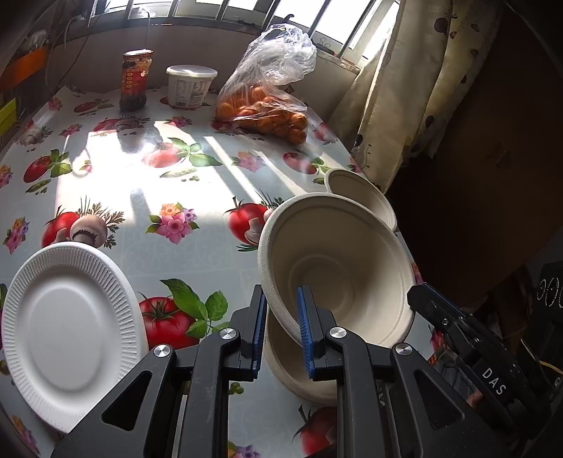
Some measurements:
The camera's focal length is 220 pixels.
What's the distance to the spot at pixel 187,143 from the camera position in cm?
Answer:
31.3 cm
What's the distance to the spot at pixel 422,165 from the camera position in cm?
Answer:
81.7 cm
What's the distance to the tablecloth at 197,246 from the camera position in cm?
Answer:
21.7 cm
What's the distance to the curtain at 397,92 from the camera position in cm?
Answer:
42.0 cm
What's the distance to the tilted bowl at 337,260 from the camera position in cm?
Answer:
18.9 cm
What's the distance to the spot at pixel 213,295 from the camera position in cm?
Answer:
19.3 cm
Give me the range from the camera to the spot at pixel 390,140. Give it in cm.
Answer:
49.8 cm
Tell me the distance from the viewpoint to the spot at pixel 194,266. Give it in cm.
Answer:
20.3 cm
